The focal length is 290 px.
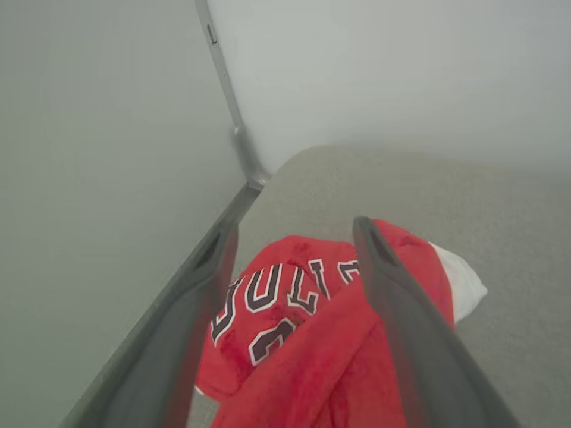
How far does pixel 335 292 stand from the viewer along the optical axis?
22.7cm

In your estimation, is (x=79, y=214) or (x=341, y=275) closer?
(x=341, y=275)

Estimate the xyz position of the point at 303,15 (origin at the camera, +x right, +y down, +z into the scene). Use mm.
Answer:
(31, -356, 503)

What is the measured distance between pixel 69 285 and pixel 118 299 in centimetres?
11.1

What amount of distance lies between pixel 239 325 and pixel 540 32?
1.742 feet

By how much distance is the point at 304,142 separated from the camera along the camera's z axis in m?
0.720

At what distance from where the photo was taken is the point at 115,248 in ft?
1.877

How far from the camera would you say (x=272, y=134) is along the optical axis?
75.7 centimetres

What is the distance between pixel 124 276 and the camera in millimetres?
605

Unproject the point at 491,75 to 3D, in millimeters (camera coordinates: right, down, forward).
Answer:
(324, -220, 420)

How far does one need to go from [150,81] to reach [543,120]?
26.49 inches

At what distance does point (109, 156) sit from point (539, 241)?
629 millimetres

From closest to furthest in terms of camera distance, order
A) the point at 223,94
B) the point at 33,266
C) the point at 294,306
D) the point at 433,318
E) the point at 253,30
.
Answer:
the point at 433,318, the point at 294,306, the point at 33,266, the point at 253,30, the point at 223,94

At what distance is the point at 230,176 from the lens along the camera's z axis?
79.4cm

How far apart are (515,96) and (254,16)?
487 millimetres

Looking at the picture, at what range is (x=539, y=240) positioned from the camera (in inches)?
11.32

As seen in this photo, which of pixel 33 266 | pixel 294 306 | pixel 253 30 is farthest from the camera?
pixel 253 30

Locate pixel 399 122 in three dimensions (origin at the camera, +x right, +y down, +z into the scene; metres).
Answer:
(0.226, -0.183, 0.556)

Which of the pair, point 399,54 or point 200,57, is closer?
point 399,54

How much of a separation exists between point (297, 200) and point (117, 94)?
13.95 inches

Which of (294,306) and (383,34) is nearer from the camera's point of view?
(294,306)

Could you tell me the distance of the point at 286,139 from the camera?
2.440ft

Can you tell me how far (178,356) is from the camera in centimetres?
6.5
